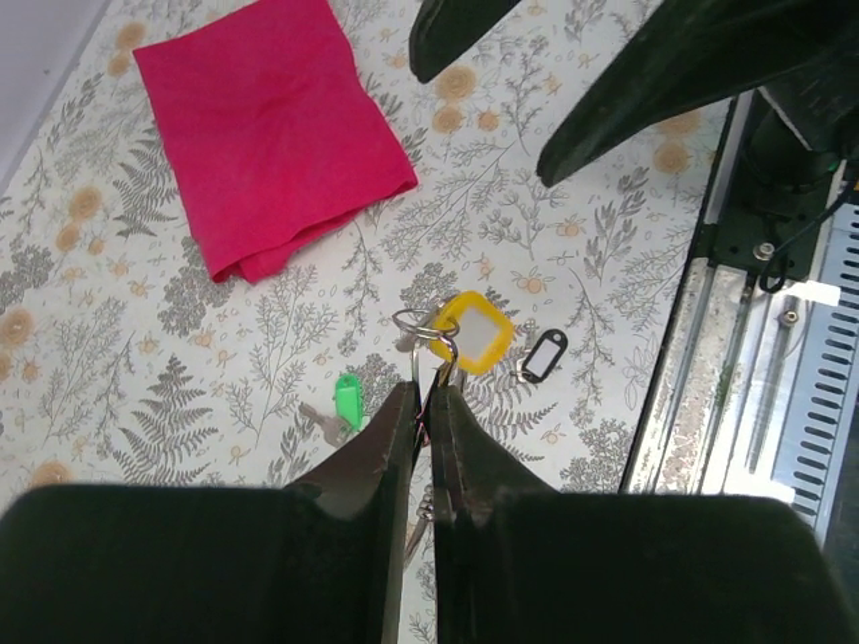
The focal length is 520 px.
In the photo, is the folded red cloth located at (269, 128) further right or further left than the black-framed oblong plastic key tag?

Left.

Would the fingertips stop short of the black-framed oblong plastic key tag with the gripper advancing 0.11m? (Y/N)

Y.

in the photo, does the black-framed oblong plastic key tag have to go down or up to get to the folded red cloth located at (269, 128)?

Up.

